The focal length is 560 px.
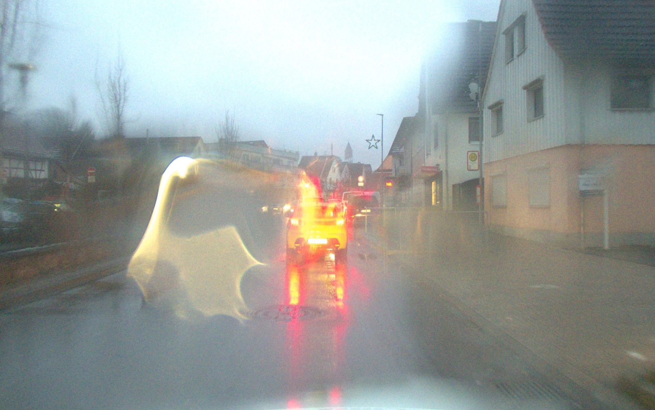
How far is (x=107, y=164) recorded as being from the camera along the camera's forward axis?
37.6 metres

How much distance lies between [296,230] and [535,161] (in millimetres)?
8688

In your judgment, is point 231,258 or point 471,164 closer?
point 231,258

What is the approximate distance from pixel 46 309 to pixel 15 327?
1.49 metres

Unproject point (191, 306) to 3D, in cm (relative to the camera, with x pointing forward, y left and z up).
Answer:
(796, 194, -137)

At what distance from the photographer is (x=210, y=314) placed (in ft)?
25.0

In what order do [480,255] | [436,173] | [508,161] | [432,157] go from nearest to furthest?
[480,255]
[508,161]
[436,173]
[432,157]

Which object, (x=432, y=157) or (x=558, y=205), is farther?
(x=432, y=157)

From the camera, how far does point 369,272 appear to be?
470 inches

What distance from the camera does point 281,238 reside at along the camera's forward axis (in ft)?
47.9

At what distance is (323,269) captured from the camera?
14.7 meters

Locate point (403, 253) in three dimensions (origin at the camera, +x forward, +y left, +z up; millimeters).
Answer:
(15511, -2118, -1300)

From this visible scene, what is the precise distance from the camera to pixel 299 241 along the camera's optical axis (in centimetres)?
1470

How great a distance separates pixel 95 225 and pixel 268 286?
710 cm

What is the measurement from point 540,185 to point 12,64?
15050mm

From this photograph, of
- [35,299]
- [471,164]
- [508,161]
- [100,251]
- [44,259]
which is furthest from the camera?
[471,164]

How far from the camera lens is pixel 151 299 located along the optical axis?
8590mm

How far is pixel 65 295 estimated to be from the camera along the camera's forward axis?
9.34 meters

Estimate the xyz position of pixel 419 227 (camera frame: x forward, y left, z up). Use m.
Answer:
(23.51, -3.89, -0.89)

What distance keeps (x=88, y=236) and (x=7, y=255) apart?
3.88 meters

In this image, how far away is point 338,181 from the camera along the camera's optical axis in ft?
192

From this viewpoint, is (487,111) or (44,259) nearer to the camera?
(44,259)

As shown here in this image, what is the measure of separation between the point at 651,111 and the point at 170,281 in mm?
13926
